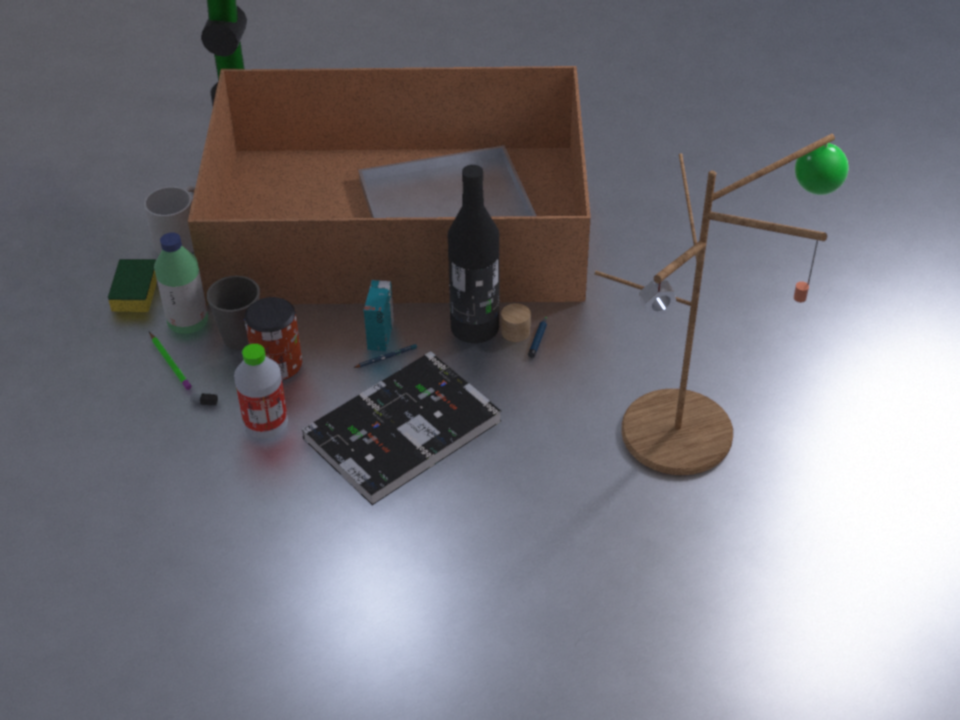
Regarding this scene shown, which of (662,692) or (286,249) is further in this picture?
(286,249)

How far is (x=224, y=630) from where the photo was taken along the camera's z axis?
5.890ft

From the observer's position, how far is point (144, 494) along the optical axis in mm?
1953

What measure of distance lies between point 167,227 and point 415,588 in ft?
2.557

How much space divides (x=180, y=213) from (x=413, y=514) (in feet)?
2.203

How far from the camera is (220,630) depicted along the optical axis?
1795 millimetres

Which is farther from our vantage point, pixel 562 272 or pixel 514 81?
pixel 514 81

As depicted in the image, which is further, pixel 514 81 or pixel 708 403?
pixel 514 81

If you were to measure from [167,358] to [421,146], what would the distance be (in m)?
0.640

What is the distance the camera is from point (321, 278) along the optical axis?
2.183 metres

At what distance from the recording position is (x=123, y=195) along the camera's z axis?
95.16 inches

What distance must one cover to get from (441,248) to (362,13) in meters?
0.873

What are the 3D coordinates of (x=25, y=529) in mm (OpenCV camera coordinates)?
(-616, 230, 1912)

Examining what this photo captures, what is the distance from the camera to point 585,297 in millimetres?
2214

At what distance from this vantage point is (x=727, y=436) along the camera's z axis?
6.563 ft

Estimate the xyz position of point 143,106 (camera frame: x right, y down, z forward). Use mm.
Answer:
(-620, -467, 2600)

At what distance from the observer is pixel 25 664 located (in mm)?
1763
